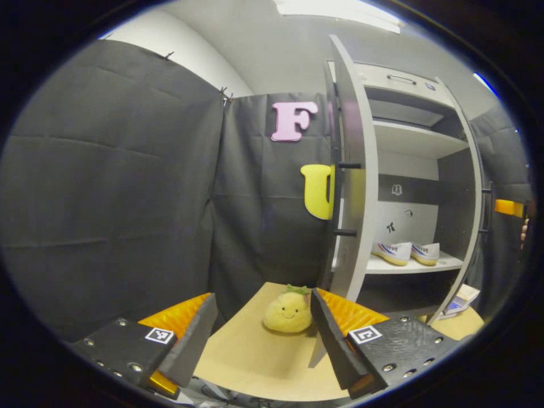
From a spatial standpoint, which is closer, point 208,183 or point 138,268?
point 138,268

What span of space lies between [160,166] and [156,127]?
20.7 centimetres

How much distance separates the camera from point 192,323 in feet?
0.27

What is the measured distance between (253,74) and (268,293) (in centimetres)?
277.7

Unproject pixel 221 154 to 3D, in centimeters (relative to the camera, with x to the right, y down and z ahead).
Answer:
(-32.4, -36.8, 110.6)

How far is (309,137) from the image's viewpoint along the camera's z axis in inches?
38.26

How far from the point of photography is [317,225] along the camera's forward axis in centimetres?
95.2

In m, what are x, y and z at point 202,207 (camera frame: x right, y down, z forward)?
(-0.401, 0.020, 0.984)

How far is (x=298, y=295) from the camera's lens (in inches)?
23.89

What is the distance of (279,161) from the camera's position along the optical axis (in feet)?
3.36

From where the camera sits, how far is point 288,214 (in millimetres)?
1000

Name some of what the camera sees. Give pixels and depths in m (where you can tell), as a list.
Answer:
- wooden table (252, 362)
- shoe cabinet (413, 107)
- yellow plush toy (288, 311): 0.579 m

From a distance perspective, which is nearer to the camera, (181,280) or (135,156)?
(135,156)

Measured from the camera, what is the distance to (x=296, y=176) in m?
0.99

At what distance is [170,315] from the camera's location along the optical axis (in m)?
0.09

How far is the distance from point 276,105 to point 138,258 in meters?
1.24

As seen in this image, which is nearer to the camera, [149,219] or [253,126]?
[149,219]

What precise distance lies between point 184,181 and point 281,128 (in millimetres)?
668
